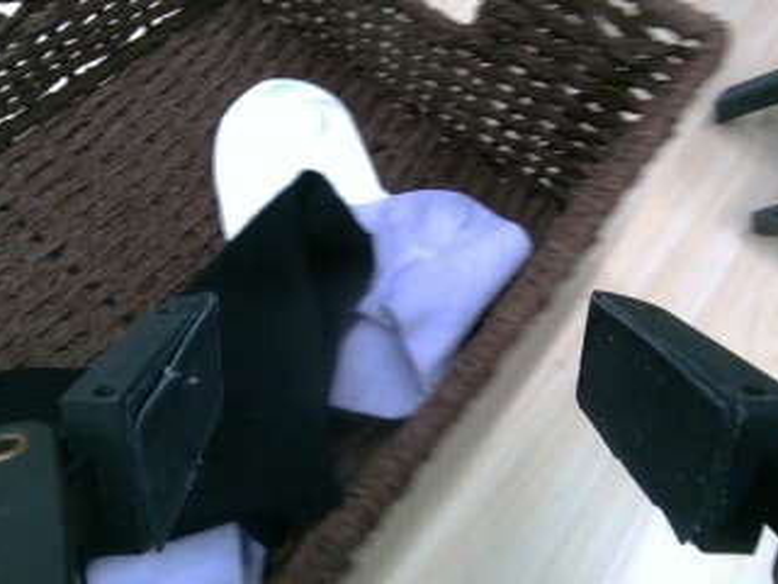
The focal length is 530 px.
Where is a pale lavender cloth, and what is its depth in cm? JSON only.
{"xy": [431, 285], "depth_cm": 21.5}
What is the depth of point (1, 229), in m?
0.247
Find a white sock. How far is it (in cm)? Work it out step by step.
Location: (278, 135)
Edge pixels: (213, 169), (356, 131)
Apparent size = √((356 − 213)² + (169 − 131)²) = 148 px
Physical size ≈ 7.8 cm
Depth = focal length × physical size / apparent size = 530 × 7.8 / 148 = 27.9 cm
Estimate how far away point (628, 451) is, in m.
0.084
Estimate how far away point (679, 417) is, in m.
0.072
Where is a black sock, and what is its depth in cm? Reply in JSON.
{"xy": [290, 317], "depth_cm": 18.0}
